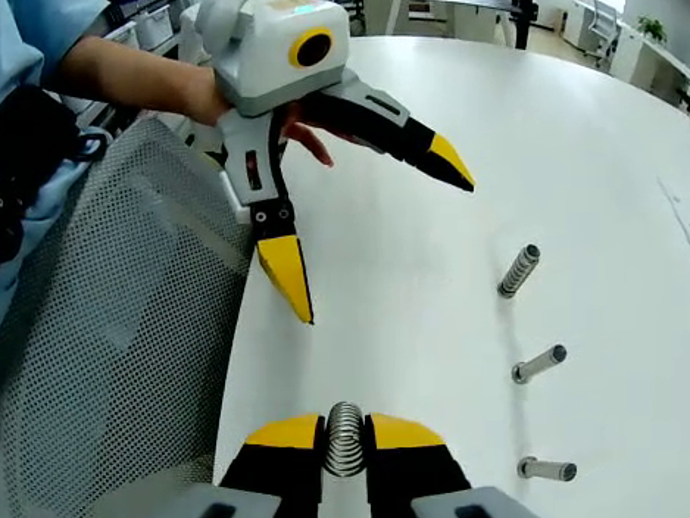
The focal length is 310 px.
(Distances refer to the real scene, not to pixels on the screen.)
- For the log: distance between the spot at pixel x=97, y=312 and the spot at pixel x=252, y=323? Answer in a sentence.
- The vector from the spot at pixel x=97, y=312 to the spot at pixel x=252, y=323 has a length of 126 millimeters.
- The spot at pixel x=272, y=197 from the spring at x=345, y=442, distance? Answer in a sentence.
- A string stretched from the spot at pixel x=272, y=197 to the spring at x=345, y=442 would measure 123 millimeters.
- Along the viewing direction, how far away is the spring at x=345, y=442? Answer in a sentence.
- In this image, the depth of the spring at x=345, y=442 is roughly 95 millimeters.
